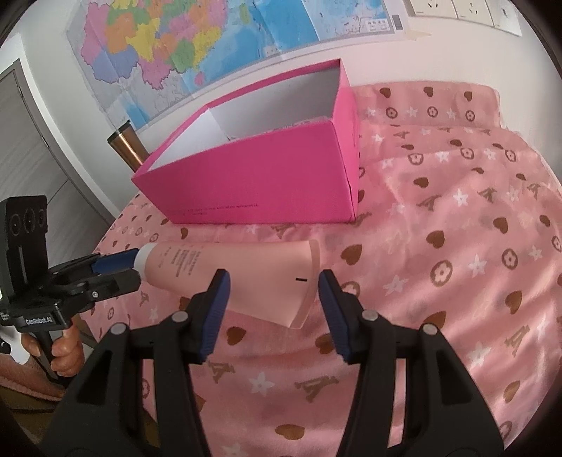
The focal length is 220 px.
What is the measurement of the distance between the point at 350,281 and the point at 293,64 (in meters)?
0.368

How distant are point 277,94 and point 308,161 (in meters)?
0.258

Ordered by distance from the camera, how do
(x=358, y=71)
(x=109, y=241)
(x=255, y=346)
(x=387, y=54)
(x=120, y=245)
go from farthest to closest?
(x=109, y=241)
(x=120, y=245)
(x=358, y=71)
(x=387, y=54)
(x=255, y=346)

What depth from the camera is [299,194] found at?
19.3 centimetres

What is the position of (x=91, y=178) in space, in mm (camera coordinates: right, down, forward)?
(-1209, -290, 1051)

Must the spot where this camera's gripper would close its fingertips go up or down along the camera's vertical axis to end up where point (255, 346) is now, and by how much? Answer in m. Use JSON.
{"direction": "down", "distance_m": 0.063}

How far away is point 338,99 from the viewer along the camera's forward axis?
14.9 cm

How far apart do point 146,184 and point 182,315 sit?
0.814ft

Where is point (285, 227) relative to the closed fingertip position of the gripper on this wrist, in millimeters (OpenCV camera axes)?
(13, -30, 101)

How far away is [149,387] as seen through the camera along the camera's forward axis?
147 mm

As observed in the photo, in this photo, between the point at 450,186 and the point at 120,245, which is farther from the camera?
the point at 120,245

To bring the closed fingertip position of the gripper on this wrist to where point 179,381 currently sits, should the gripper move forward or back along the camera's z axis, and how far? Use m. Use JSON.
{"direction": "back", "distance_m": 0.084}

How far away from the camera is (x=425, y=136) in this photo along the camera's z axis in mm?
236

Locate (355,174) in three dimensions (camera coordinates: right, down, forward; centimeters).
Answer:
(8.4, -4.8, 20.6)

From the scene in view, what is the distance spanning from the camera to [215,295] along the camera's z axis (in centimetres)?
9.5

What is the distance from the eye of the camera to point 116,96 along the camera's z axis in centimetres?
48.8

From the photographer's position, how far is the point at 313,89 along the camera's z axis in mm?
313

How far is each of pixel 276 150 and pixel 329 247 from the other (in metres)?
0.096

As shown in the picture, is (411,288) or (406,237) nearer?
(411,288)

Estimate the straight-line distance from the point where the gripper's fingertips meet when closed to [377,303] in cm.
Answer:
8.0

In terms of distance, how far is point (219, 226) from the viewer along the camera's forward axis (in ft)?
0.909

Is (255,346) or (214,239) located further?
(214,239)

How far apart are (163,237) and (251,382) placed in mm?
265

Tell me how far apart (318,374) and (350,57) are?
0.424 metres

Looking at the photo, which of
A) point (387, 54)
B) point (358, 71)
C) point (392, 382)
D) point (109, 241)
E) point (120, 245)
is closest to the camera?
point (392, 382)

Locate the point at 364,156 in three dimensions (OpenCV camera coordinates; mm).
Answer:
(119, -85, 257)

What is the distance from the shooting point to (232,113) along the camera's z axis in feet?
1.312
